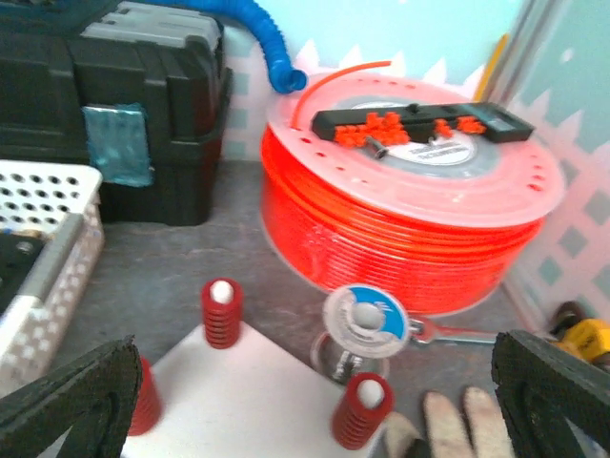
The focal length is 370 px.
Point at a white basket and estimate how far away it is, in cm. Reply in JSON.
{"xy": [48, 197], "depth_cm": 32.7}
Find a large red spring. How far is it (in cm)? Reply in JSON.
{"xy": [367, 403], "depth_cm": 21.8}
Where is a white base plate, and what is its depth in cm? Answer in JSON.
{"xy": [242, 401], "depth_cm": 26.0}
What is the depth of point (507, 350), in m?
0.085
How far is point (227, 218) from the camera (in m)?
0.424
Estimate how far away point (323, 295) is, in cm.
36.1
